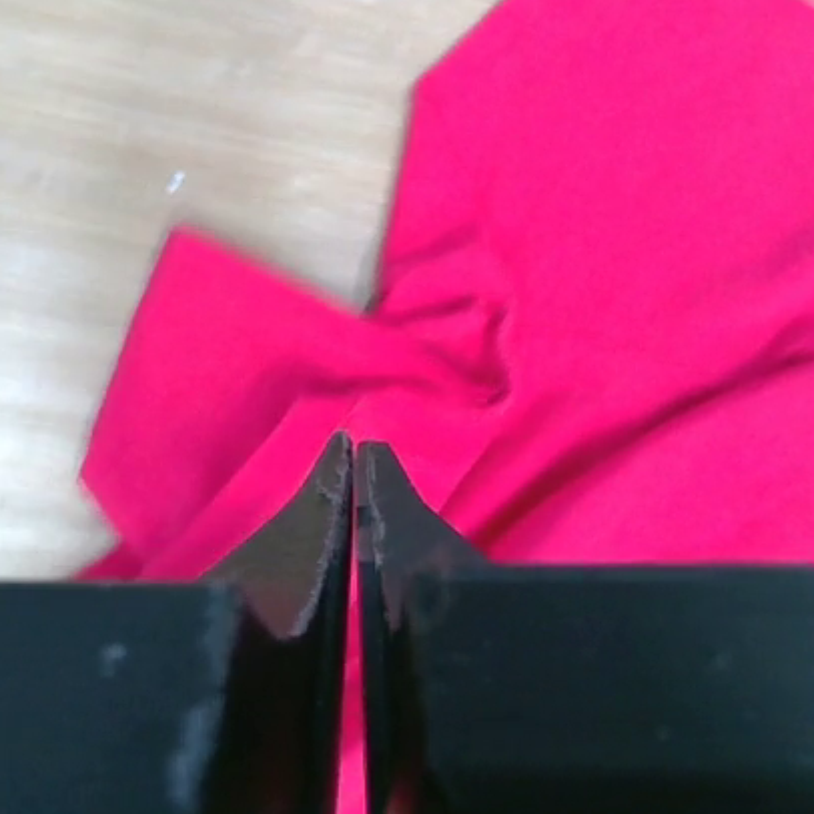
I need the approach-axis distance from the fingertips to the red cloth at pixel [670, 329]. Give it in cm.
around 11.8 centimeters
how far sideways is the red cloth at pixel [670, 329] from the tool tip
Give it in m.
0.116 meters to the right
